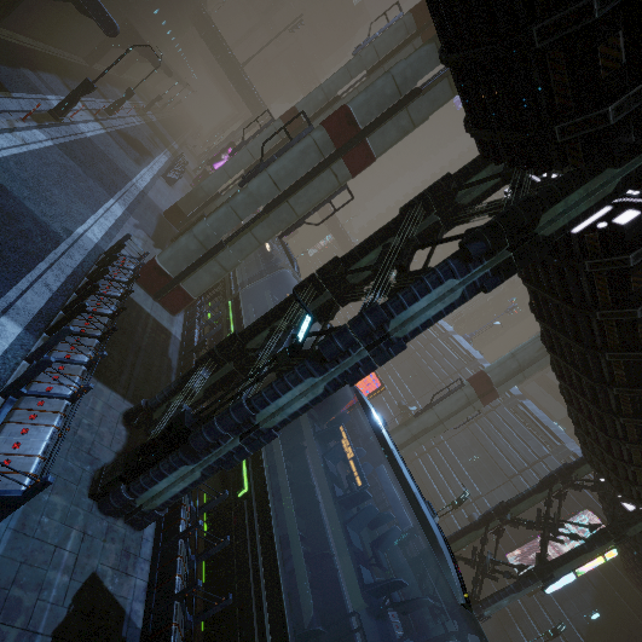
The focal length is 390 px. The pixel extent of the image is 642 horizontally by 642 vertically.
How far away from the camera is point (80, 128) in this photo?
21243 millimetres

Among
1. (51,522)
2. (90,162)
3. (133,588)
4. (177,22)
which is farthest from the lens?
(177,22)

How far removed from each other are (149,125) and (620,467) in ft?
154

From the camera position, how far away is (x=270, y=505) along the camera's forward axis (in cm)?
870

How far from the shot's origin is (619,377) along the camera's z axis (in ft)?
29.5

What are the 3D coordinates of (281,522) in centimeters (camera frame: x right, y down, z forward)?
(-109, 551, 1015)

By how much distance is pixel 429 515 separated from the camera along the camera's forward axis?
25.4 ft

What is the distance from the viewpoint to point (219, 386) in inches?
381

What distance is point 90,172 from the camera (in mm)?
18431

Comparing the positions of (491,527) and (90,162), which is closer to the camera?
(491,527)

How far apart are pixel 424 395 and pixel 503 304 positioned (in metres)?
38.8

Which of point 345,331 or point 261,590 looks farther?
point 261,590

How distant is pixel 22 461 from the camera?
19.8 feet

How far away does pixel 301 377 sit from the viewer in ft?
22.8

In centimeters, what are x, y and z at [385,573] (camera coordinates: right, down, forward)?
(148, 588, 861)

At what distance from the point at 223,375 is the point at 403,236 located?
536cm

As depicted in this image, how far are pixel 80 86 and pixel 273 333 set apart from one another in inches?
706

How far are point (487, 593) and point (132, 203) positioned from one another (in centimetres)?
3251

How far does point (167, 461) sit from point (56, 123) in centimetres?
1901

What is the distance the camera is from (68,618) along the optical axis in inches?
223

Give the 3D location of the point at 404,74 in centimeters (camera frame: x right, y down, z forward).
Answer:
(289, -852, 1410)

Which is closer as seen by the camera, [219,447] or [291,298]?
[219,447]

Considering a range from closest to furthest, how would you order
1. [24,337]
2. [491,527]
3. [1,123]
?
[24,337] < [1,123] < [491,527]
